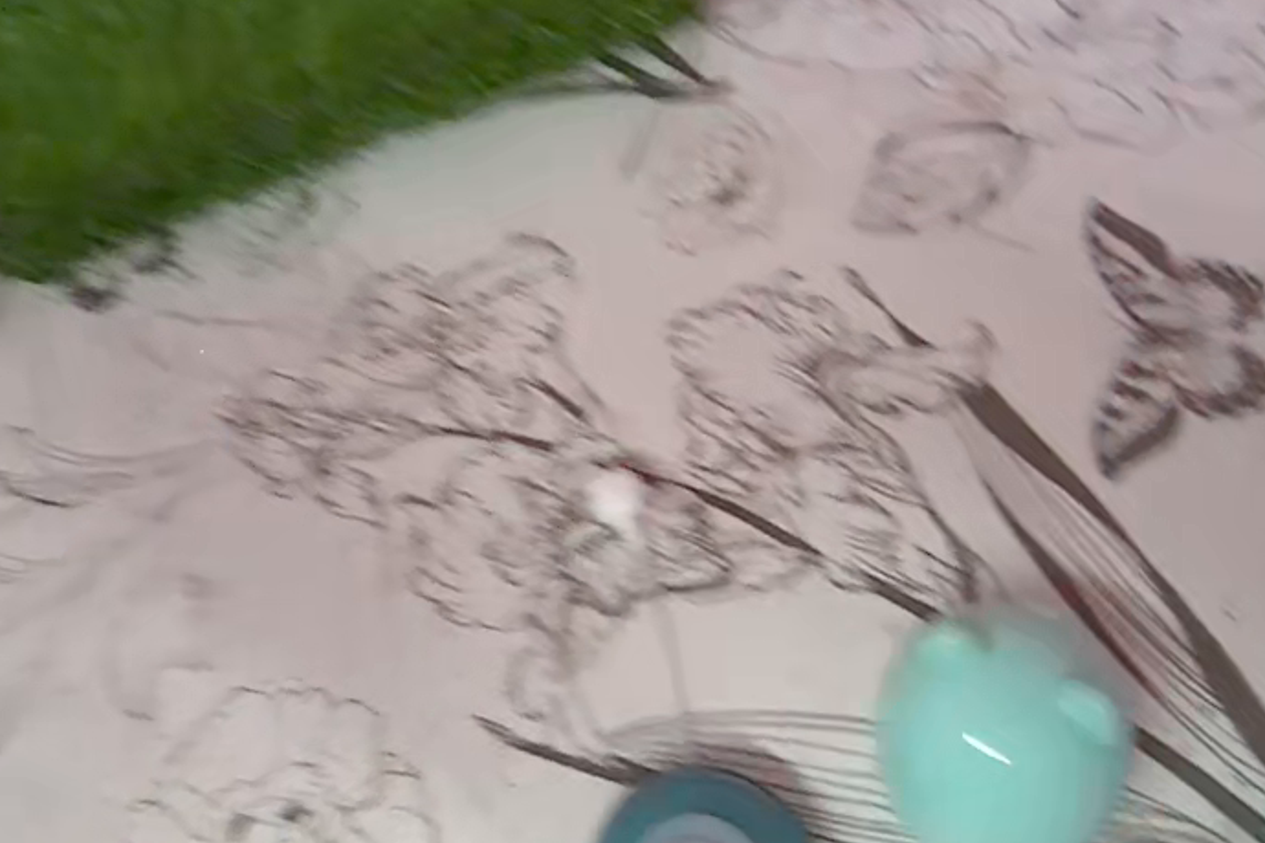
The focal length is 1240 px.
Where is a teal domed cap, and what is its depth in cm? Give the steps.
Position in the image: (1011, 743)
Edges: (907, 828), (1079, 668)
Size in pixels = √((1079 − 907)² + (828 − 668)²) = 235 px
Real size ≈ 6.2 cm
Depth = focal length × real size ÷ size in pixels = 1240 × 6.2 ÷ 235 = 32.7 cm
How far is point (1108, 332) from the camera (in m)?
0.409
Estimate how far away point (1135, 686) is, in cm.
36.0
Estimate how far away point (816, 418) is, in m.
0.419
